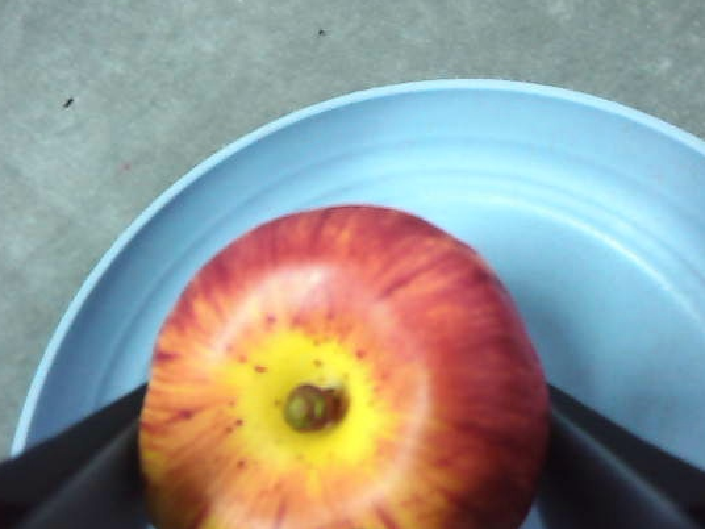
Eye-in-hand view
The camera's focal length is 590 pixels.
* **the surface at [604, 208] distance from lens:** 16.0 centimetres
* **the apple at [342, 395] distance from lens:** 8.4 centimetres
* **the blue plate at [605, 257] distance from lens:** 15.7 centimetres
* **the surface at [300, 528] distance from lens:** 7.8 centimetres
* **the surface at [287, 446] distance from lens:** 8.3 centimetres
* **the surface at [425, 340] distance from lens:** 8.4 centimetres
